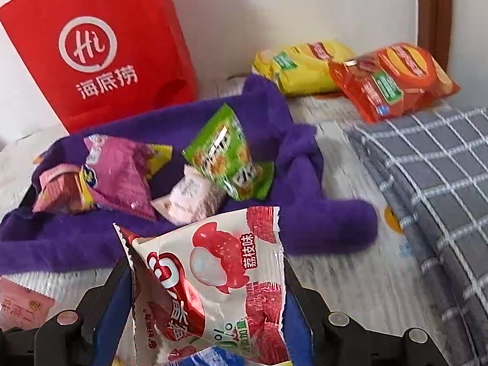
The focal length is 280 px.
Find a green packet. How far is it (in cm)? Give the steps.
Location: (228, 158)
Edges: (201, 129), (271, 187)
Apparent size = √((271 - 201)² + (187 - 129)²) = 91 px
Actual size ≈ 8.5 cm
Depth = focal length × actual size / apparent size = 280 × 8.5 / 91 = 26.2 cm
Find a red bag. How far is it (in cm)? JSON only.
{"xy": [101, 47], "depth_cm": 32.9}
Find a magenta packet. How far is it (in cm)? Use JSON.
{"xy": [117, 181], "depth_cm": 26.5}
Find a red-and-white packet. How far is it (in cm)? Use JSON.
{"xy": [221, 292], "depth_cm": 9.4}
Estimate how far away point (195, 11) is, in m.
0.404
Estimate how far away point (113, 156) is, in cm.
26.5
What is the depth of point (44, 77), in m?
0.356
